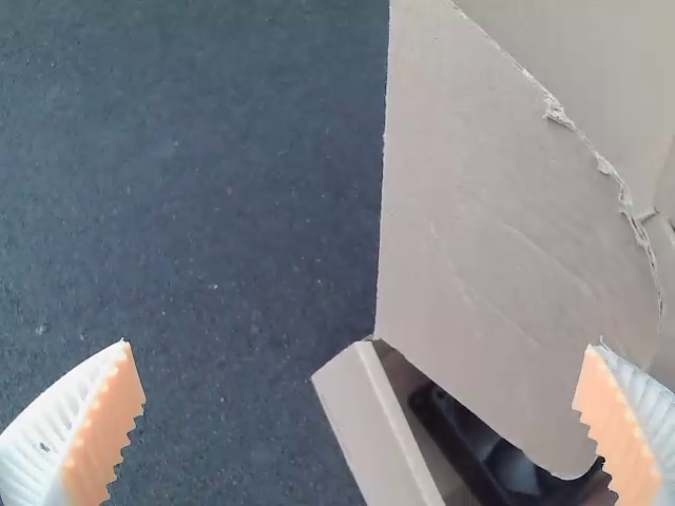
**Question:** The surface at 159,25 — depth? Roughly is fine.
**Answer:** 12 in

**Question:** From the camera, how far is the surface at 74,95? Roughly is fine.
**Answer:** 11 in

**Question:** How far into the scene is the surface at 271,172, counting from the camera? Roughly is fine.
**Answer:** 12 in

**Question:** Is the surface at 300,108 nearer to the point the photo was taken from than the surface at 137,295?
**Answer:** no

